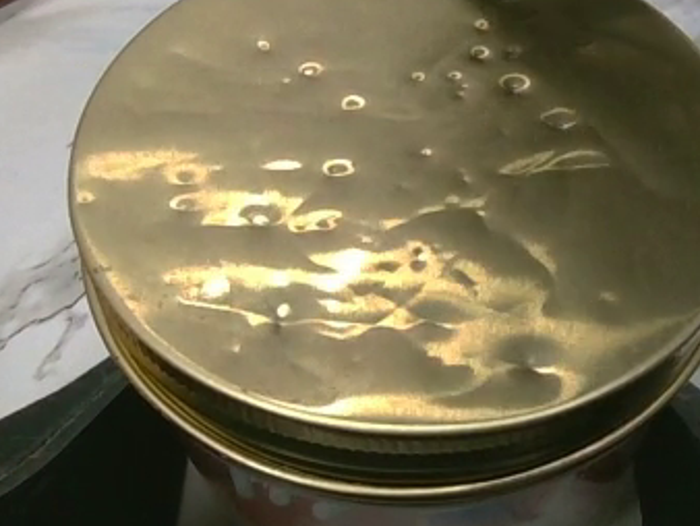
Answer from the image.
Query: distance camera the spot at [359, 336]
Measure in cm. Round it. Answer in JSON.
Result: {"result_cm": 8}
Query: Estimate, in the real 3D scene, the distance from the spot at [502, 148] to the spot at [359, 336]. Measure in cm. Round it. Answer in JSON.
Result: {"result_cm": 3}
Query: Does the spot at [674, 75] or the spot at [431, 357] sit farther from the camera? Answer in JSON.
Result: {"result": "spot at [674, 75]"}
Query: Let me know the depth of the spot at [245, 17]. Measure in cm. Round it. Answer in JSON.
Result: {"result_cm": 11}
Query: depth from camera for the spot at [502, 148]
Measure in cm. Round it. Answer in JSON.
Result: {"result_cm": 10}
Query: please estimate depth for the spot at [429, 189]
Measure in cm. Round it. Answer in JSON.
Result: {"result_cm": 9}
Query: Looking at this photo, what's the depth of the spot at [628, 50]? Measure in cm. Round it. Answer in JSON.
Result: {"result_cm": 10}
